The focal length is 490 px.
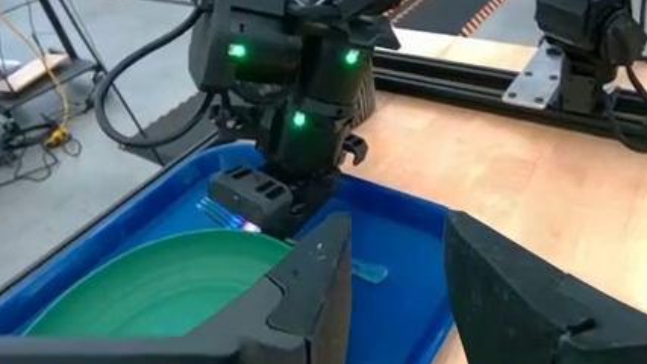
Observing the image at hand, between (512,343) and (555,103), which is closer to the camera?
(512,343)

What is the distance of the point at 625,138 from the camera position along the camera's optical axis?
1.563 feet

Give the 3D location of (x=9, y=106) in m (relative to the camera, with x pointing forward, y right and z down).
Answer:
(2.482, -1.537, -0.372)

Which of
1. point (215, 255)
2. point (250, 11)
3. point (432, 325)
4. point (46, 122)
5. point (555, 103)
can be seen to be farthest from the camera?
point (46, 122)

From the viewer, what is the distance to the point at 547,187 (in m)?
0.46

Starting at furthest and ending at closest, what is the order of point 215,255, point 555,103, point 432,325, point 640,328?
point 555,103, point 215,255, point 432,325, point 640,328

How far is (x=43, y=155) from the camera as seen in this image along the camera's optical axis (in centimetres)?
233.6

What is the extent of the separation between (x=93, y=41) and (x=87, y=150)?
1341 mm

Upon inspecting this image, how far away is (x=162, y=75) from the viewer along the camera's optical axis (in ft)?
9.27

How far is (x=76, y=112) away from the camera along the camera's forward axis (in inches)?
101.89

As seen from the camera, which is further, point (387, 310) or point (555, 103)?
point (555, 103)

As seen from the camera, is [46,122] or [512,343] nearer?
[512,343]

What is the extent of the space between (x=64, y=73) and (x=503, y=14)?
2.39 metres

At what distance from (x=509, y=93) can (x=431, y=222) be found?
0.699 ft

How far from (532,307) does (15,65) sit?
123.35 inches

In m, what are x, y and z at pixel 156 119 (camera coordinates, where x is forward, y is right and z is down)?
(2.424, -0.804, -0.308)

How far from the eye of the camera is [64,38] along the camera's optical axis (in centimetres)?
278.7

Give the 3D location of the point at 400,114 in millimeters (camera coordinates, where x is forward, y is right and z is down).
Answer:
(606, 97, -84)

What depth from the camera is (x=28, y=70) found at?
2.60 meters

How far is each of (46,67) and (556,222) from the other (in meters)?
2.80

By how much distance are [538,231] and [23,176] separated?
234.6cm

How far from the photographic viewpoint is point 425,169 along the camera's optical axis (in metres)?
0.52

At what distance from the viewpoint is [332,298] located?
73mm
